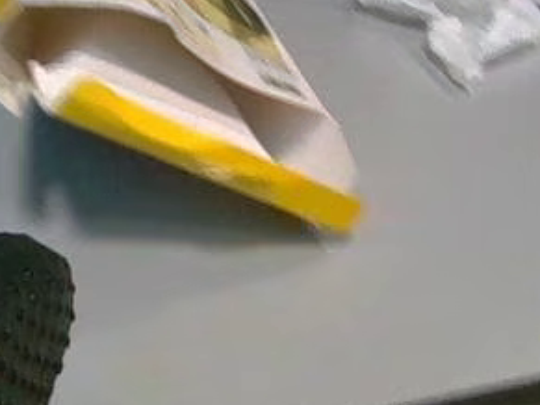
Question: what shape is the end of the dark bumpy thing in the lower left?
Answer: rounded

Question: Which is farther away in this picture, pixel (x=466, y=292) or pixel (x=490, y=10)?
Answer: Pixel (x=490, y=10).

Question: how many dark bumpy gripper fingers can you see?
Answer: just one

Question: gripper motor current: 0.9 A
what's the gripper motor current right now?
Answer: 0.9 A

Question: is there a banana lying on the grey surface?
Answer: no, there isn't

